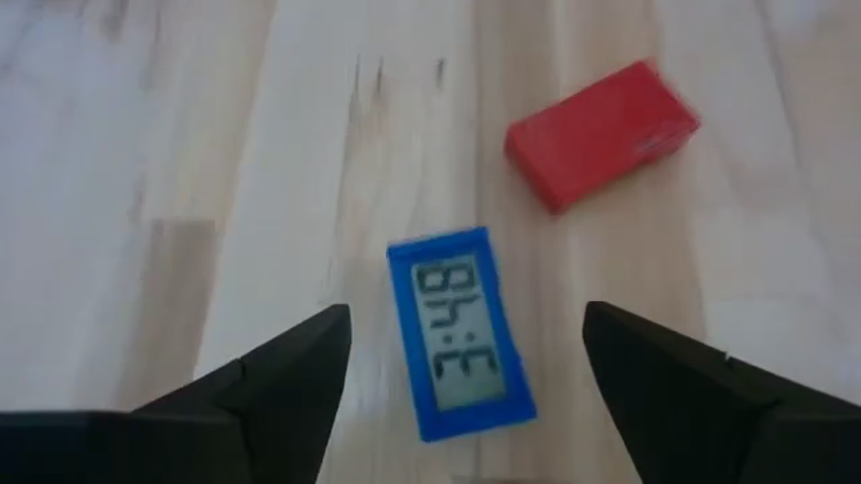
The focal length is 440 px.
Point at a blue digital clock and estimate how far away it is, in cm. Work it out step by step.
Pixel: (458, 331)
Endpoints: (438, 235), (479, 431)
Size in the image = √((479 - 438)² + (431 - 235)²) = 200 px
Real size ≈ 6.3 cm
Depth = focal length × real size / size in the image = 440 × 6.3 / 200 = 13.9 cm
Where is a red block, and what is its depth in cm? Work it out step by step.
Pixel: (602, 132)
Endpoints: (522, 174), (675, 94)
Size in the image = √((675 - 522)² + (174 - 94)²) = 173 px
Real size ≈ 6.4 cm
Depth = focal length × real size / size in the image = 440 × 6.4 / 173 = 16.3 cm
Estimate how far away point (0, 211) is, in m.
0.181
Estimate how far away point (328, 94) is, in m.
0.191
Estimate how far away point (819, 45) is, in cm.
18.3
